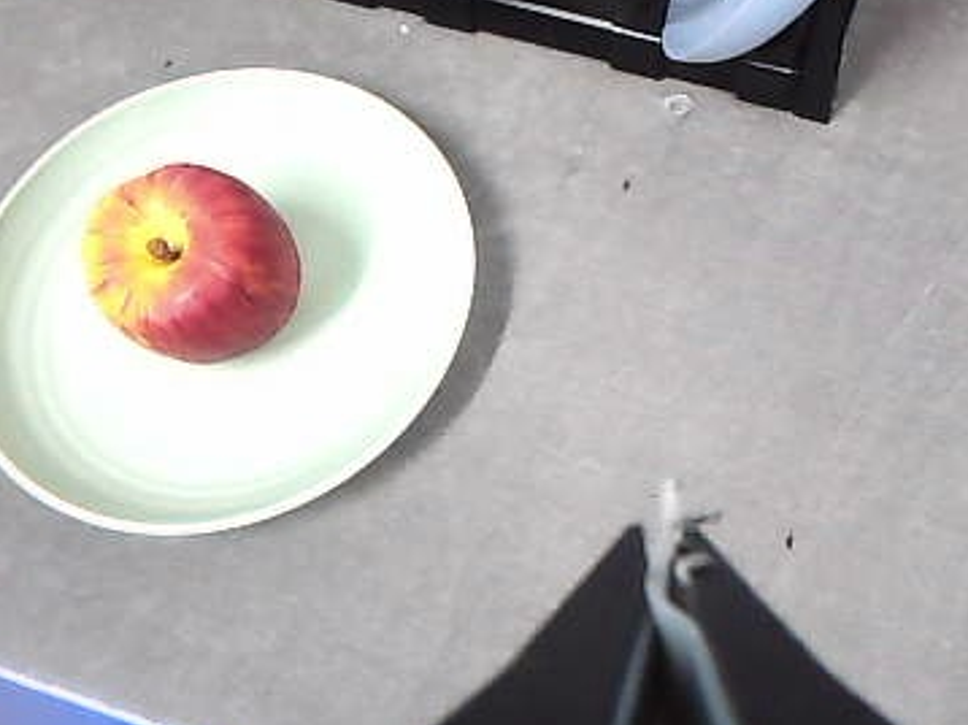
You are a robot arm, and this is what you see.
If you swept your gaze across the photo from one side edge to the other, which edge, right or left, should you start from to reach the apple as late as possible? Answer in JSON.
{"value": "right"}
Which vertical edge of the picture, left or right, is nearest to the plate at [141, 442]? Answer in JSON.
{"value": "left"}
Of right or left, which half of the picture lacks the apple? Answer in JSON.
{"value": "right"}
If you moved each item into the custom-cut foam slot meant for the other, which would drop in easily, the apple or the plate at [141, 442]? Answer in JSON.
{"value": "the apple"}
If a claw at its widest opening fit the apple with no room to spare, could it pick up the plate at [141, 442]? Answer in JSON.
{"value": "no"}
